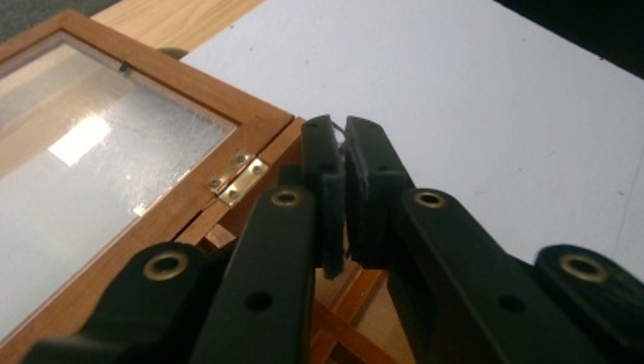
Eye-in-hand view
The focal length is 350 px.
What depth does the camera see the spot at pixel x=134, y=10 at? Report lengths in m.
0.278
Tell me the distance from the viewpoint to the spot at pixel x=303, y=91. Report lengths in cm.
24.5
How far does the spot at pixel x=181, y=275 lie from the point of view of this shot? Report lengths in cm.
6.1
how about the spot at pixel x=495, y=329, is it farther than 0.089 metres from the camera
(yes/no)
no
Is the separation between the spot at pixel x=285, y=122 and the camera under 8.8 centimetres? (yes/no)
no
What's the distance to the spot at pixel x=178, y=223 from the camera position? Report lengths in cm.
13.8
